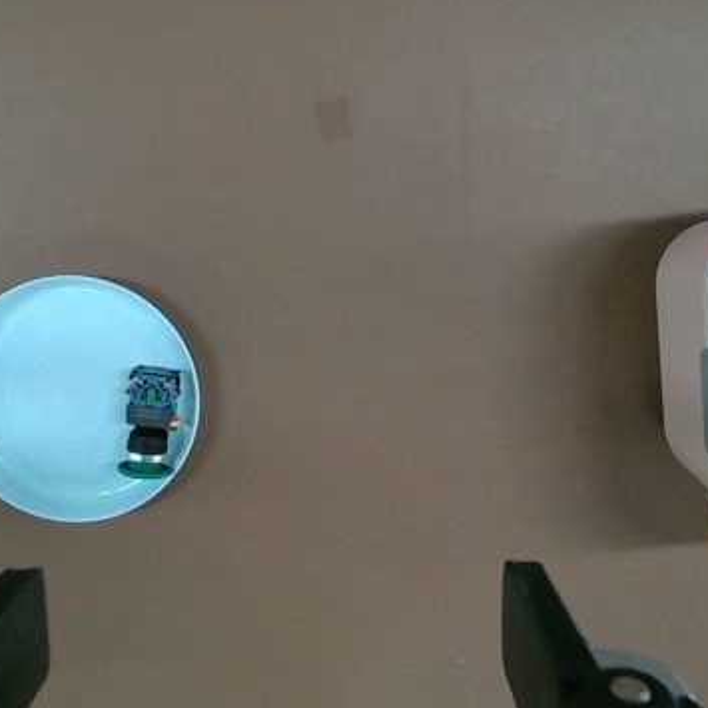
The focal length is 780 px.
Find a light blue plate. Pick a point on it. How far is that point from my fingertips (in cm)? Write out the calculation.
Where the fingertips would meet: pixel (279, 577), depth: about 16.4 cm
Light blue plate: pixel (44, 357), depth: about 57.5 cm
Forward = object depth - fingertip depth = 57.5 - 16.4 = 41.1 cm
Right of the fingertips: about -20.0 cm
Down from the fingertips: about -0.8 cm
Total distance = sqrt(forward^2 + right^2 + down^2) = sqrt(41.1^2 + (-20.0)^2 + (-0.8)^2) = 45.7 cm
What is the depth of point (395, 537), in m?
0.596
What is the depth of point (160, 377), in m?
0.560
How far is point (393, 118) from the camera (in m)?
0.564
